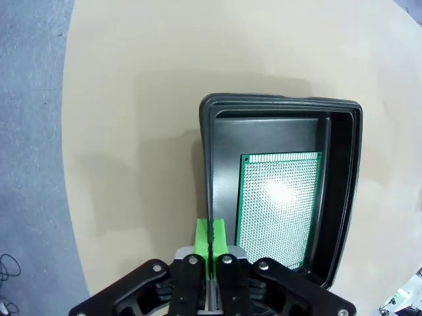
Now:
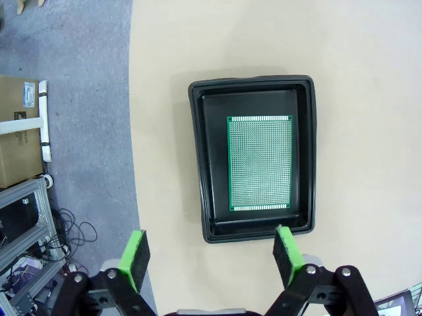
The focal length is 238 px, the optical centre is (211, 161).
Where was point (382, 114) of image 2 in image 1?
[390, 143]
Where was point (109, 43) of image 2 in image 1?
[29, 42]
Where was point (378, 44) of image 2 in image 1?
[390, 66]
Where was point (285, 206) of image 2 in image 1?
[298, 265]
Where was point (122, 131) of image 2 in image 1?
[38, 148]
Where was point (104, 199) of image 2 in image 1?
[22, 227]
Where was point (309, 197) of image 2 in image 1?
[336, 253]
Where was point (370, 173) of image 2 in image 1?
[376, 208]
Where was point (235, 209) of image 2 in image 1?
hidden
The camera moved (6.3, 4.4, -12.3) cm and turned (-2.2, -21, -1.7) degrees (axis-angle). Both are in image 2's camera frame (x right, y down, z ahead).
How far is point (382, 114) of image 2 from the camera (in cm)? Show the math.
In image 1: (390, 143)
Lens distortion: too large to triangulate
Estimated depth ≈ 26.6 cm
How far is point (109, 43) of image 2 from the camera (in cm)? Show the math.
In image 1: (29, 42)
Lens distortion: too large to triangulate
Estimated depth ≈ 105.3 cm
